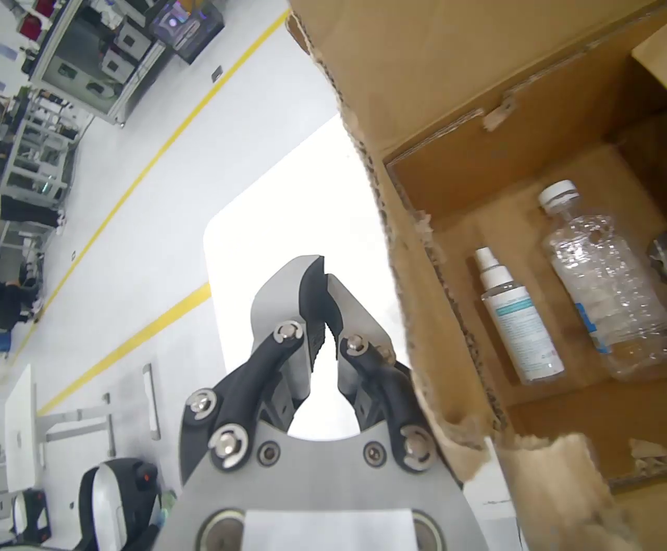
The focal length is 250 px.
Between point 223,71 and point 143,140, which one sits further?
point 143,140

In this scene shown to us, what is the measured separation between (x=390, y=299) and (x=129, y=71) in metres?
3.66

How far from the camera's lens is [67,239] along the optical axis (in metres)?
3.17

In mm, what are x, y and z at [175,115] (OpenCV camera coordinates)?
(-1340, -1463, 2136)

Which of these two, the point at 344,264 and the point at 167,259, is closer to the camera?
the point at 344,264

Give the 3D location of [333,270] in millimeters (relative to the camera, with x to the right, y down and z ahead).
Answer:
(13, -14, 390)

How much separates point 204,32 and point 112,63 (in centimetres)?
111.4

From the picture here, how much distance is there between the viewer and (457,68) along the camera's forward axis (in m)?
0.15

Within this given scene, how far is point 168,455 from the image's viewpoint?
1416mm

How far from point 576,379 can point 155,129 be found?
3192 mm

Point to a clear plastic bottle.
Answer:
(605, 284)

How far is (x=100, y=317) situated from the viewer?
2.19 meters

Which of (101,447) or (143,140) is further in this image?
(143,140)

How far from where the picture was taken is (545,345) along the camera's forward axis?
220 mm

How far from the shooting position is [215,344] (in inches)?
53.93

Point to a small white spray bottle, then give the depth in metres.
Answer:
(518,324), 0.232 metres

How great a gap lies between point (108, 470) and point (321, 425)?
179.5 cm

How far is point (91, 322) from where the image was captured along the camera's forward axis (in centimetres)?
227.1

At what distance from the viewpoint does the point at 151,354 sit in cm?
166.4
